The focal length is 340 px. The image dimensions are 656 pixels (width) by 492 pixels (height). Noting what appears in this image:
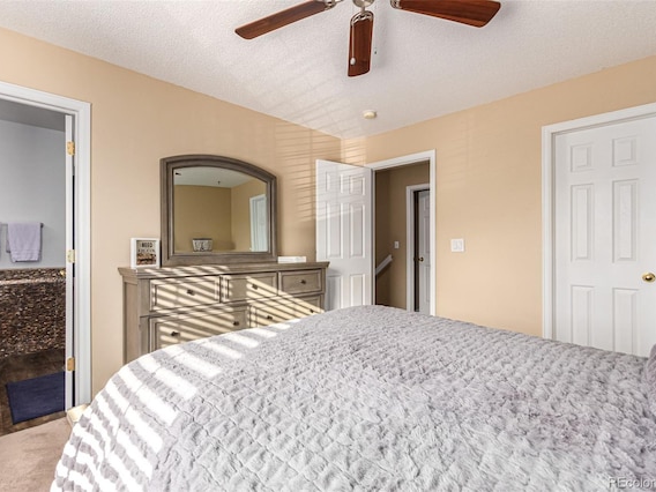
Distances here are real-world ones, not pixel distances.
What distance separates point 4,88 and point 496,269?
3873mm

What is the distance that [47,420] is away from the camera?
2160 millimetres

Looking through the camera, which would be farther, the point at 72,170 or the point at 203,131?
the point at 203,131

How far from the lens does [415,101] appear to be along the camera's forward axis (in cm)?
313

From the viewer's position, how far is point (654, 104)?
2.44m

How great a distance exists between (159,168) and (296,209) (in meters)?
1.45

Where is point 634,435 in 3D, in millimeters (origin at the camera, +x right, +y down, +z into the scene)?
(624, 388, 722)

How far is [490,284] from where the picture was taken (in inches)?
126

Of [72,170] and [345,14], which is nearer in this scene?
[345,14]

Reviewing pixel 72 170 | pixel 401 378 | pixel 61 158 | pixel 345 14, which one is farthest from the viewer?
pixel 61 158

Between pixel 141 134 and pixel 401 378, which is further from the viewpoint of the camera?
pixel 141 134

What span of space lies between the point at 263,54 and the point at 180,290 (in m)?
1.74

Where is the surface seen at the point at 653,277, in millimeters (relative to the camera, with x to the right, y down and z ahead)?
(2268, 222, 2479)

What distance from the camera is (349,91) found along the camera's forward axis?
2935 millimetres

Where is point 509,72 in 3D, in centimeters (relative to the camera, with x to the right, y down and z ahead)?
(138, -132, 264)

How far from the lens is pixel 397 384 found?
3.16 ft

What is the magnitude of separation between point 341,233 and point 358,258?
39 cm

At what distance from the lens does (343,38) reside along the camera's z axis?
2139mm

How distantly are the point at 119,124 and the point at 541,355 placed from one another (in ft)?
9.50

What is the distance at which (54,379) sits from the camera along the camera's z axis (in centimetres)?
282

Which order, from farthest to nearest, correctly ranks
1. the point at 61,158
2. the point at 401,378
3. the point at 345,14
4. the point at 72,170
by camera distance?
the point at 61,158 > the point at 72,170 > the point at 345,14 > the point at 401,378

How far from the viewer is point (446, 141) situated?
3.48 metres

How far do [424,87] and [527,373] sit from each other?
2.49m
